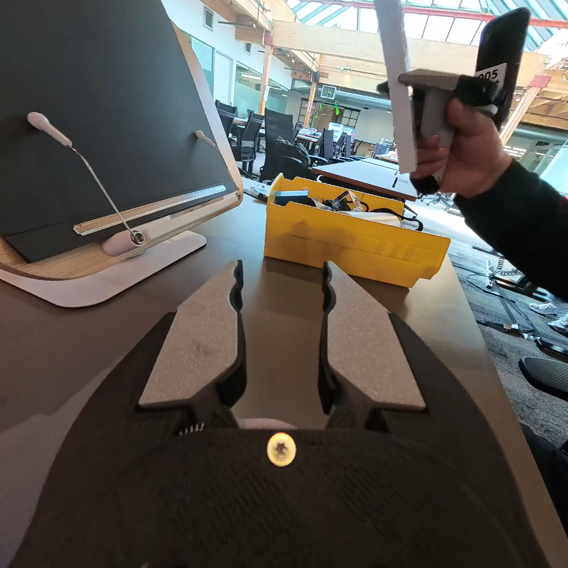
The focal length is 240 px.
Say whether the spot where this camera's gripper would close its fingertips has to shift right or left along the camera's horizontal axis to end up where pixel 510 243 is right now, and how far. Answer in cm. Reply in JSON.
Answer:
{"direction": "right", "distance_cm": 34.4}

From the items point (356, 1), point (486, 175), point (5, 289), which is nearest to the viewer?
point (5, 289)

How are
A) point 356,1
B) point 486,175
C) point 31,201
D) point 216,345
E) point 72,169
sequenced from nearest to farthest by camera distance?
1. point 216,345
2. point 31,201
3. point 72,169
4. point 486,175
5. point 356,1

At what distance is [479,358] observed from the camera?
29.9 centimetres

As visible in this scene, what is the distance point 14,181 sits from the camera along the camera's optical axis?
144mm

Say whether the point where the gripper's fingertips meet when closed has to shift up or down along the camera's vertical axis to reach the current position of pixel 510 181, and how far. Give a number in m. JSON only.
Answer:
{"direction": "up", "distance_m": 0.128}

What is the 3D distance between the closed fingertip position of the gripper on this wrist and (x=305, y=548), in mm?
128

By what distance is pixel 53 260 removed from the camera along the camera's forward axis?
157 mm

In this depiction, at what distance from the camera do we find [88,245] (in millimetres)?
178

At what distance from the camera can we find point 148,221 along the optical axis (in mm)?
219

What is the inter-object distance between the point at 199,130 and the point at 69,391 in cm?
31.1

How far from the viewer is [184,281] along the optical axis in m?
0.308

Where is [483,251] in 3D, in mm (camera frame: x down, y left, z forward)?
(-465, -2894, 3451)

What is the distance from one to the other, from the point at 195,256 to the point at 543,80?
7699 millimetres

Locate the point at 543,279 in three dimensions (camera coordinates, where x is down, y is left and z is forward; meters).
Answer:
(-0.007, -0.394, 0.362)

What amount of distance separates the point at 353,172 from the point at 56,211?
2225 millimetres

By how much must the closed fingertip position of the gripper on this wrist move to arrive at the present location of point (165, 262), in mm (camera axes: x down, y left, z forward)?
(-14, 162, 174)

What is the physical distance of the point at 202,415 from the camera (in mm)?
65

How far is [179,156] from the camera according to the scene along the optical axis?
274 millimetres

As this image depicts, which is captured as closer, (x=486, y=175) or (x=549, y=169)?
(x=486, y=175)

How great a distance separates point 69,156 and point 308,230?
272 millimetres

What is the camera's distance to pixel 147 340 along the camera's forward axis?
8.0 cm

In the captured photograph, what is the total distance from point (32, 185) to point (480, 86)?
0.419 meters

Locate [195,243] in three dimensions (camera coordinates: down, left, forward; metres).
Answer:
(-0.065, 0.145, 0.387)

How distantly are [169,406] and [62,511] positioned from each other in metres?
0.024

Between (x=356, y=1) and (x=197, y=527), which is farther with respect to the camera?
(x=356, y=1)

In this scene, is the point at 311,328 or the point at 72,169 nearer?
the point at 72,169
